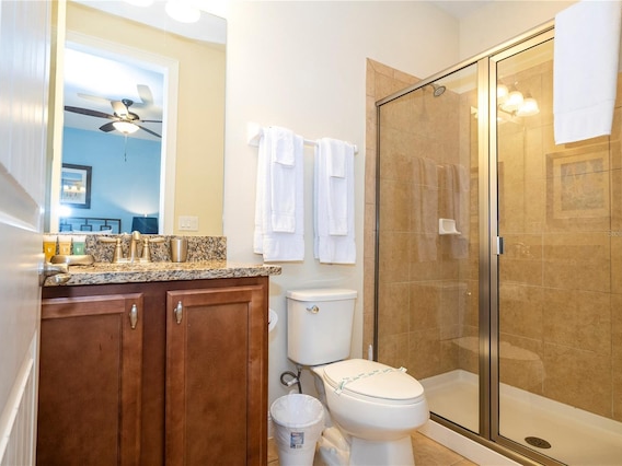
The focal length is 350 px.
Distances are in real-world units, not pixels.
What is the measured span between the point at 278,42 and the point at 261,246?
1145 millimetres

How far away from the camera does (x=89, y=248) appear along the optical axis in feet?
4.62

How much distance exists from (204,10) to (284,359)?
184 cm

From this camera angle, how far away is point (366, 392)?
1400mm

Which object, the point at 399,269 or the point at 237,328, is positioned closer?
the point at 237,328

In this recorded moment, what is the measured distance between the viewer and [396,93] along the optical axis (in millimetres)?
2273

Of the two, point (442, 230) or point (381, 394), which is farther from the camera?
point (442, 230)

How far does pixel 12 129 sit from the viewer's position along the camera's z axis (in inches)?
11.2

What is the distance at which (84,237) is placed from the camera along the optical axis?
4.58ft

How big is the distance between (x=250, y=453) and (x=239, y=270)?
0.67 metres

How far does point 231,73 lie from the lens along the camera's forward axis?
5.85 feet

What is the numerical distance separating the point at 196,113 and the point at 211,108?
0.27ft

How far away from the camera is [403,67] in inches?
99.0

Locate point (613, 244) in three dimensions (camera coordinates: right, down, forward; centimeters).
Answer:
(151, 6, 182)

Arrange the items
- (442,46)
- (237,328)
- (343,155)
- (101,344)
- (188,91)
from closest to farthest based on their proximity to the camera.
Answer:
(101,344) < (237,328) < (188,91) < (343,155) < (442,46)

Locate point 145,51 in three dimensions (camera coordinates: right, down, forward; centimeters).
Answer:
(-76, -83, 156)

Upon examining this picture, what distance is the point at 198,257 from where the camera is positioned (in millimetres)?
1657

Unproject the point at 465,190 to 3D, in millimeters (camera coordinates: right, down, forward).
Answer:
(902, -246, 2085)

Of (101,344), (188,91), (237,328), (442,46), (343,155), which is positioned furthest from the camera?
(442,46)

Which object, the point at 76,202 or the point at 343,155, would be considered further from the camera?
the point at 343,155

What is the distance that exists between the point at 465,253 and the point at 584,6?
4.10 ft

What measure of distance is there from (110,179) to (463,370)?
222cm

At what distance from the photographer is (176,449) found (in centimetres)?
110
